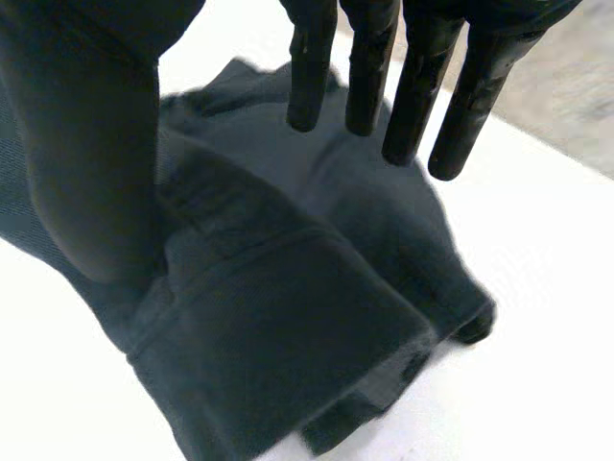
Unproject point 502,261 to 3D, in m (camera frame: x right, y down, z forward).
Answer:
(0.197, 0.034, 0.372)

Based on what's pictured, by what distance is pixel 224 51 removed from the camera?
603 mm

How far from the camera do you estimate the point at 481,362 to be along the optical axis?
0.312 metres

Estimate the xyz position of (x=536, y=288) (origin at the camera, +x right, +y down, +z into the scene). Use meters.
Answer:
(0.224, 0.059, 0.361)

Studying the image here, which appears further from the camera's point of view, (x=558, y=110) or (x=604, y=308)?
(x=558, y=110)

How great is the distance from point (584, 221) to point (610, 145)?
0.158m

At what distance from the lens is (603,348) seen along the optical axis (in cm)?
33.5

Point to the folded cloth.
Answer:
(289, 327)

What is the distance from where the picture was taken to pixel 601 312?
0.355m

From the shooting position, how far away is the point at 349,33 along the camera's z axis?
706mm

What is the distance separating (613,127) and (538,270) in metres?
0.277

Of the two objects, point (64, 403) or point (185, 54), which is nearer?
point (64, 403)

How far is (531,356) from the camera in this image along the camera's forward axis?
321mm

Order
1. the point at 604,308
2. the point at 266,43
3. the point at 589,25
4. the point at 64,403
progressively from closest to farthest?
the point at 64,403, the point at 604,308, the point at 589,25, the point at 266,43

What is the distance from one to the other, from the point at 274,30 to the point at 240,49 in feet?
0.351

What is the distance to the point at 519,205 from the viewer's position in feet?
1.408

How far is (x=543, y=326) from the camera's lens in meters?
0.339

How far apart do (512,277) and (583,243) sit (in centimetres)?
11.0
